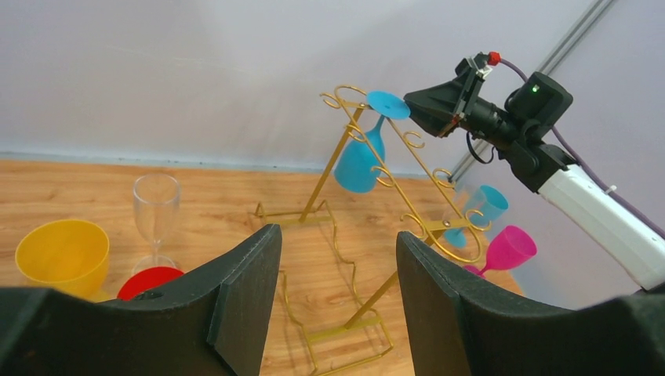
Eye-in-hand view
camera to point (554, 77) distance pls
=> Approx. 87.3 centimetres.
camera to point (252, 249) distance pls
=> Approx. 11.1 centimetres.
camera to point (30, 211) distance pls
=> Approx. 54.7 centimetres.
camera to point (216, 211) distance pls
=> Approx. 68.6 centimetres.
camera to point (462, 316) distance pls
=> Approx. 6.8 centimetres.
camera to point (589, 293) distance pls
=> Approx. 80.5 centimetres.
